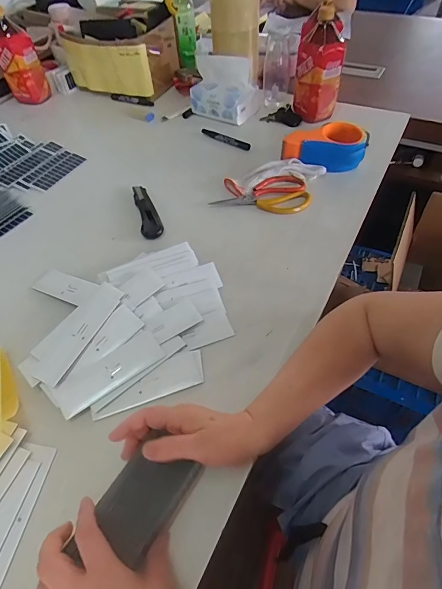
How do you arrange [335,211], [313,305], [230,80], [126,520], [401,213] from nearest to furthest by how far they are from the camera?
1. [126,520]
2. [313,305]
3. [335,211]
4. [230,80]
5. [401,213]

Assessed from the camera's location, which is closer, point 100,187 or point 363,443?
point 363,443

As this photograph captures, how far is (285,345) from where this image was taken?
48.6 centimetres

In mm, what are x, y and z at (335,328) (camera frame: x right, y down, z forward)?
(132, 40, 417)

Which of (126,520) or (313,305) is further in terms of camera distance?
(313,305)

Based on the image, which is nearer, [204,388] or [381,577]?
[381,577]

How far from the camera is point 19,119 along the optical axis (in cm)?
90.9

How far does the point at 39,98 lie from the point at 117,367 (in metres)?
0.85

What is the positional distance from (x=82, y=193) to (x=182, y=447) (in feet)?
1.87

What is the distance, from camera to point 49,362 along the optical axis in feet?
1.49

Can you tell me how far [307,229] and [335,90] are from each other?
1.326 feet

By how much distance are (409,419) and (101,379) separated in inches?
27.12

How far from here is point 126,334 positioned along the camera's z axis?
47.9 centimetres

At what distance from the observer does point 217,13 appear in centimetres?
80.7

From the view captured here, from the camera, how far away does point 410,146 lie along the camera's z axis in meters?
0.90

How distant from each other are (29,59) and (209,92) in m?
0.46

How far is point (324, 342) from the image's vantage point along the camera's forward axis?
40.8cm

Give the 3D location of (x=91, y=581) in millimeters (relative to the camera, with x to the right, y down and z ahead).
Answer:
(-102, 225, 284)

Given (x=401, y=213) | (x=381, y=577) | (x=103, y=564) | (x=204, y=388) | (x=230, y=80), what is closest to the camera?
(x=381, y=577)

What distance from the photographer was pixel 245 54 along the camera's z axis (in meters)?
0.86

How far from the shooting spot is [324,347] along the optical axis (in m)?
0.40

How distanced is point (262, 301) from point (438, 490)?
32.2 centimetres

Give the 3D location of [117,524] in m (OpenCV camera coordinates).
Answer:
(-0.096, 0.214, 0.337)
